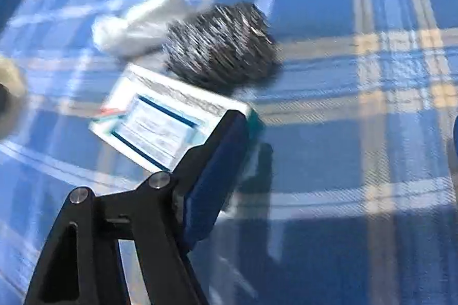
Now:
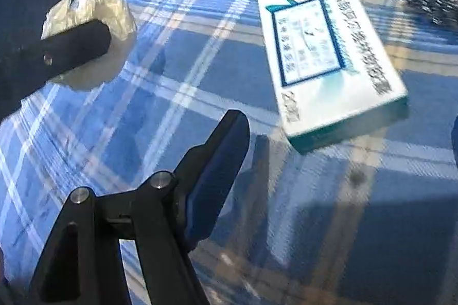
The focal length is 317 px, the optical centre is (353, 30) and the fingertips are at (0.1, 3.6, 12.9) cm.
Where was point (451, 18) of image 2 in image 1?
[193, 77]
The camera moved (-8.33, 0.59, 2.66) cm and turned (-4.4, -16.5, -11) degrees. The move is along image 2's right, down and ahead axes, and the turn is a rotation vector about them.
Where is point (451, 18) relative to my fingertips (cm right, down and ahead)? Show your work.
Match in image 1: (193, 77)
Lens distortion: too large to triangulate
Depth ≈ 13.8 cm
Right of the camera = (x - centre x) * depth / focal length = (451 - 353) * 13.8 / 317 = 4.3 cm
Down from the camera = (y - centre y) * depth / focal length = (18 - 30) * 13.8 / 317 = -0.5 cm
Offset = (right, down, depth) - fingertips = (4.3, -0.5, 13.8) - (0.1, 3.6, 12.9) = (4.2, -4.1, 0.9) cm
Is that point where the fingertips would close? no
